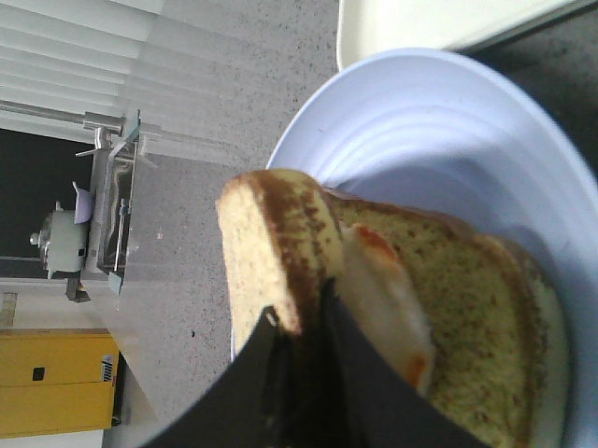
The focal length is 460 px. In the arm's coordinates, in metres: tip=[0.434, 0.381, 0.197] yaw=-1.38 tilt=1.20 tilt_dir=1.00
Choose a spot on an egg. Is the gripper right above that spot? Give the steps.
Egg: at (374, 280)
Spot straight below the gripper: (415, 341)
Offset right in the image ≈ -0.001 m
Offset up in the image ≈ 0.017 m
Image right, in the arm's axes = (cos(yaw), sin(yaw)) = (cos(-1.38), sin(-1.38)) = (0.190, -0.982)
Image up, in the arm's axes = (-sin(yaw), cos(yaw)) = (0.982, 0.190)
Move = offset right × image right + offset up × image up = -0.001 × (0.190, -0.982) + 0.017 × (0.982, 0.190) = (0.017, 0.004) m
New position = tip + move = (0.434, 0.381) + (0.017, 0.004) = (0.451, 0.385) m
Length of the move = √(0.017² + 0.004²) = 0.017 m
Lined up (within 0.02 m)? 0.017 < 0.02, so yes
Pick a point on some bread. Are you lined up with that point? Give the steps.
Bread: at (270, 239)
Spot straight below the gripper: (415, 341)
Offset right in the image ≈ 0.014 m, after correcting for the viewing angle (in raw pixels, the point is left of the landing spot)
Offset up in the image ≈ 0.021 m
Image right, in the arm's axes = (cos(yaw), sin(yaw)) = (cos(-1.38), sin(-1.38)) = (0.190, -0.982)
Image up, in the arm's axes = (-sin(yaw), cos(yaw)) = (0.982, 0.190)
Move = offset right × image right + offset up × image up = 0.014 × (0.190, -0.982) + 0.021 × (0.982, 0.190) = (0.023, -0.010) m
New position = tip + move = (0.434, 0.381) + (0.023, -0.010) = (0.457, 0.371) m
Length of the move = √(0.023² + (-0.010)²) = 0.025 m
Lined up (within 0.02 m)? 0.025 ≥ 0.02, so no
